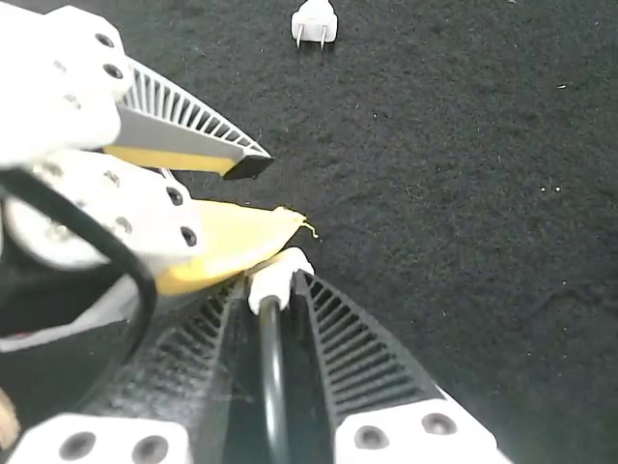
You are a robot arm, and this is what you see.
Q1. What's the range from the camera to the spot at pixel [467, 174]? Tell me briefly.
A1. Somewhere near 20.7 cm.

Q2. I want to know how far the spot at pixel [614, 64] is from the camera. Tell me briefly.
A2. Somewhere near 23.6 cm.

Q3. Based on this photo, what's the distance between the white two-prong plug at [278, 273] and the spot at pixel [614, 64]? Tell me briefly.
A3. Around 22.8 cm.

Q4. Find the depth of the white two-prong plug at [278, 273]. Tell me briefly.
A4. Depth: 13.2 cm.

